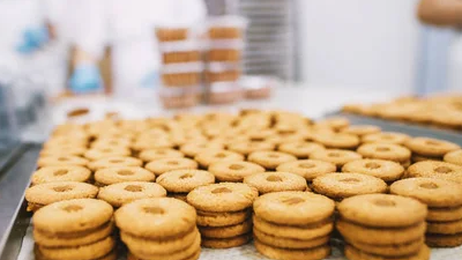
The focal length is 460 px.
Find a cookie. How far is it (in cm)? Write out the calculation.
Pixel: (380, 234)
Endpoints: (338, 230), (424, 235)
Size in pixels = √((424 - 338)² + (235 - 230)²) = 86 px
Actual size ≈ 6.0 cm
Depth = focal length × actual size / size in pixels = 460 × 6.0 / 86 = 32.1 cm
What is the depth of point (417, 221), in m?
0.327
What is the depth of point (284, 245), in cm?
34.3
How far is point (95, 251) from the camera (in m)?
0.338
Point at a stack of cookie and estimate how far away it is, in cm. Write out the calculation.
Pixel: (384, 231)
Endpoints: (338, 213), (429, 250)
Size in pixels = √((429 - 338)² + (250 - 213)²) = 98 px
Actual size ≈ 6.9 cm
Depth = focal length × actual size / size in pixels = 460 × 6.9 / 98 = 32.4 cm
